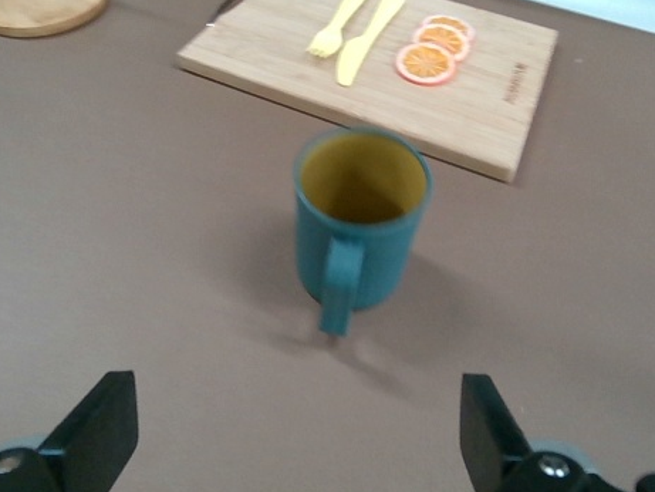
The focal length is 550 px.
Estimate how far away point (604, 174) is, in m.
0.48
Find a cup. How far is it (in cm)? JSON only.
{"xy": [361, 179], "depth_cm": 36.9}
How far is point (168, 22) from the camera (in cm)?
58.9
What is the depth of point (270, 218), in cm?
42.3
